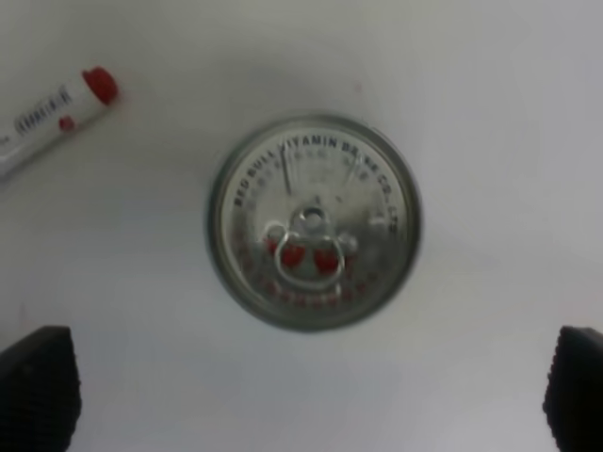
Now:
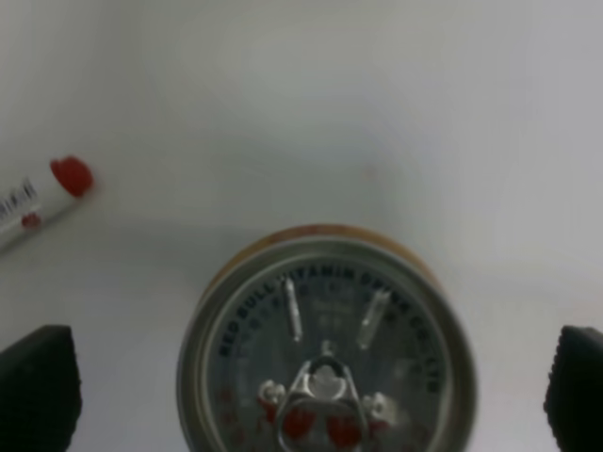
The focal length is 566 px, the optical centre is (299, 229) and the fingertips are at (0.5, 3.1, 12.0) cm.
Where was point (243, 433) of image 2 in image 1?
[252, 262]
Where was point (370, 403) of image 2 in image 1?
[346, 240]
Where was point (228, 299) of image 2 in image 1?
[241, 162]
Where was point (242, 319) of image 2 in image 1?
[251, 178]
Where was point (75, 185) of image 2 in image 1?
[104, 94]
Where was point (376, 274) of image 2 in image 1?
[353, 142]
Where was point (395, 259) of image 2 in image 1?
[367, 129]
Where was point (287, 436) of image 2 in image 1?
[285, 265]
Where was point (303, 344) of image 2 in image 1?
[297, 197]
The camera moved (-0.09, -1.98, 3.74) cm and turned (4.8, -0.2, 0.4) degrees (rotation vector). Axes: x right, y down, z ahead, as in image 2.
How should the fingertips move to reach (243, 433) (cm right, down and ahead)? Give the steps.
In image 1: (252, 262)
Lens distortion: small
Corrected for the turn = (252, 262) rotated by (-4.8, 0.2, -0.4) degrees = (254, 310)
Parallax in y = 310 − 433 = -123 px
Pixels from centre = 310 − 229 = 81 px
Depth = (focal length × move down − pixels from centre × move ahead) / parallax = (566 × (-1.98) − 81 × 3.74) / (-123) = (-1120.68 − 302.94) / (-123) = -1423.62 / (-123) = 11.6 cm
Right of the camera = (x − centre x) × depth / focal length = (243 − 299) × 11.6 / 566 = -1.1 cm
Down from the camera = (y − centre y) × depth / focal length = (433 − 229) × 11.6 / 566 = 4.2 cm
Offset = (right, down, depth) − fingertips = (-1.1, 4.2, 11.6) − (0.5, 3.1, 12.0) = (-1.6, 1.1, -0.4) cm
Between the fingers? yes
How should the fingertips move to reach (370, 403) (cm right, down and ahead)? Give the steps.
In image 1: (346, 240)
Lens distortion: small
Corrected for the turn = (346, 240) rotated by (-4.8, 0.2, -0.4) degrees = (348, 287)
Parallax in y = 287 − 403 = -116 px
Pixels from centre = 287 − 229 = 58 px
Depth = (focal length × move down − pixels from centre × move ahead) / parallax = (566 × (-1.98) − 58 × 3.74) / (-116) = (-1120.68 − 216.92) / (-116) = -1337.6 / (-116) = 11.5 cm
Right of the camera = (x − centre x) × depth / focal length = (370 − 299) × 11.5 / 566 = 1.4 cm
Down from the camera = (y − centre y) × depth / focal length = (403 − 229) × 11.5 / 566 = 3.5 cm
Offset = (right, down, depth) − fingertips = (1.4, 3.5, 11.5) − (0.5, 3.1, 12.0) = (0.9, 0.4, -0.5) cm
Between the fingers? yes
